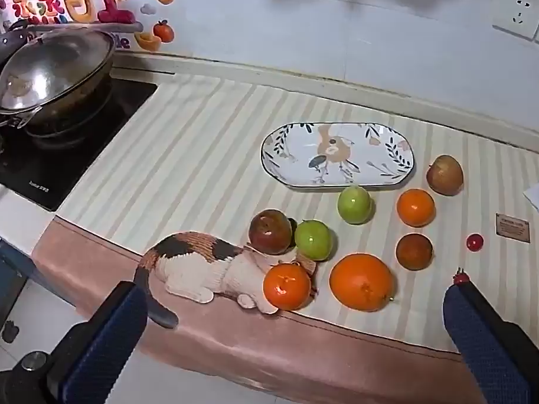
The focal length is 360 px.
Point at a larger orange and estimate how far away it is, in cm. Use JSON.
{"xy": [361, 282], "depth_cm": 44.1}
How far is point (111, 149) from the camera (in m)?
0.68
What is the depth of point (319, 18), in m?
0.66
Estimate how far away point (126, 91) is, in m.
0.81
